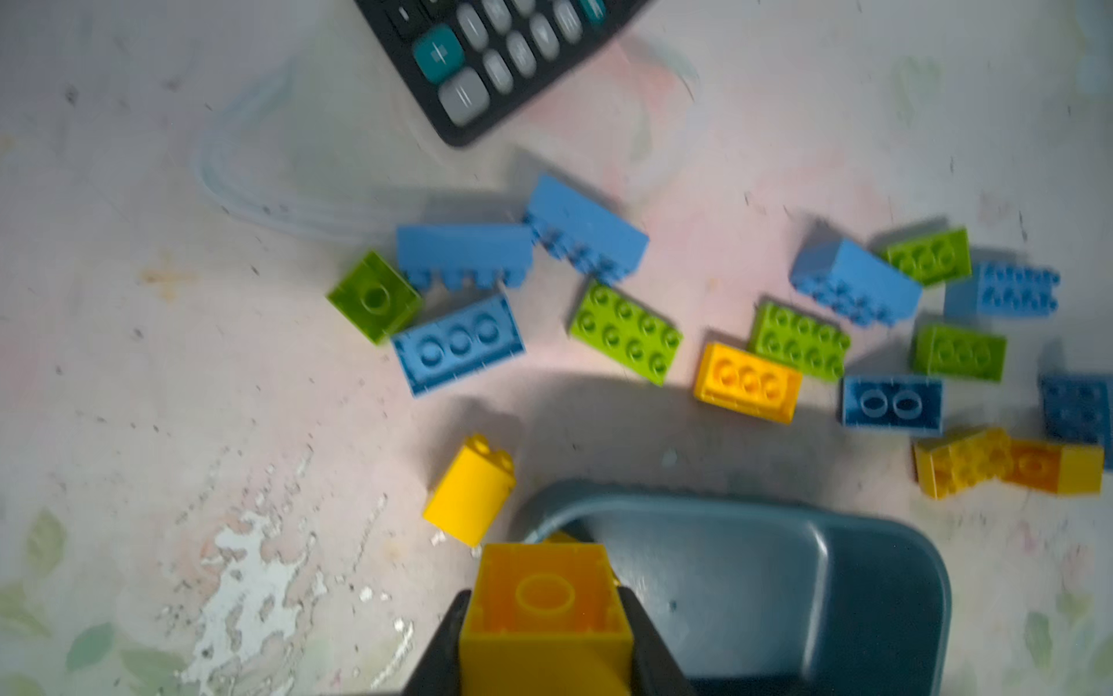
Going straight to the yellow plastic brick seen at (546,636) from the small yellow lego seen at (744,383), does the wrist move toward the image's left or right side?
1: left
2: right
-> 1
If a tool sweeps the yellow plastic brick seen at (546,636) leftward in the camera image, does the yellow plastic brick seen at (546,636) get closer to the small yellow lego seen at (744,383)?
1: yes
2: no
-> 2
